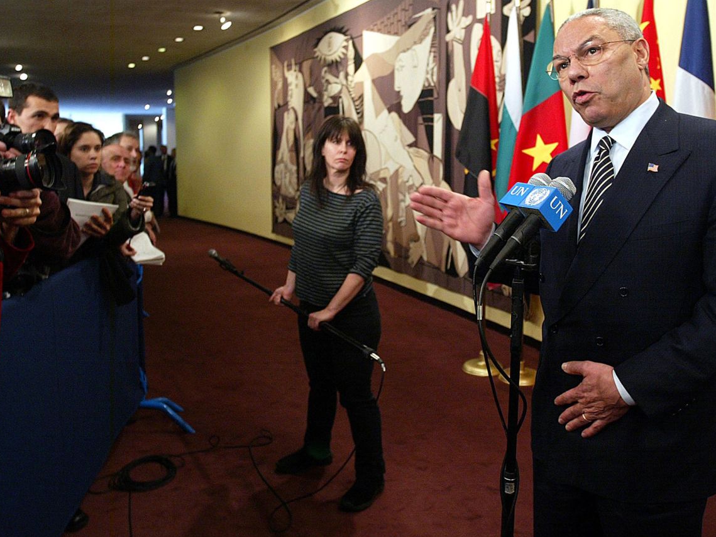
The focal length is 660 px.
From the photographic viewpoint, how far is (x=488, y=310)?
205 inches

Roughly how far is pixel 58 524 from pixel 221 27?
367 inches

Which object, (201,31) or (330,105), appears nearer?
(330,105)

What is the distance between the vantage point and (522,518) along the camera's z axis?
2.53 meters

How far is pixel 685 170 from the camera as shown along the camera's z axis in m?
1.21

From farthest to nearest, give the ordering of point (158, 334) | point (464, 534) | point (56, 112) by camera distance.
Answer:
point (158, 334) > point (56, 112) > point (464, 534)

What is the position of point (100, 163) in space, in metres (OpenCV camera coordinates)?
(-1.34, -0.55, 3.42)

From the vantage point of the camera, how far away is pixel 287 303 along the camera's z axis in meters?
2.51

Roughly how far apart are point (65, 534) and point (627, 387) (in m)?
2.07

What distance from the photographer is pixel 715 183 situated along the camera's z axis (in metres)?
1.18

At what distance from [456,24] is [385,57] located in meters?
1.31

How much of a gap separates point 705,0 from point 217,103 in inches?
418

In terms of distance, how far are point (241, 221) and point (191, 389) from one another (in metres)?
8.18

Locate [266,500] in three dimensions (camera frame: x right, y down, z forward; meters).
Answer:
(-0.37, 0.92, 2.65)

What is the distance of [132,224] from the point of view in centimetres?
300

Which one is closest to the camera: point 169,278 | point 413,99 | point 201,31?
point 413,99

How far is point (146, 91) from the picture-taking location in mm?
19783

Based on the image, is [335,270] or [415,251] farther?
[415,251]

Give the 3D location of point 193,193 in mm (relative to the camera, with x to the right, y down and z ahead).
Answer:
(-3649, -1671, 14615)

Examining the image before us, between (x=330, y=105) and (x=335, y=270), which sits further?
(x=330, y=105)

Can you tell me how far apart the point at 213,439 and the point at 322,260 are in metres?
1.25

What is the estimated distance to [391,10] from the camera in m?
6.52

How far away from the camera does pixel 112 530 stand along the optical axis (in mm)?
2426
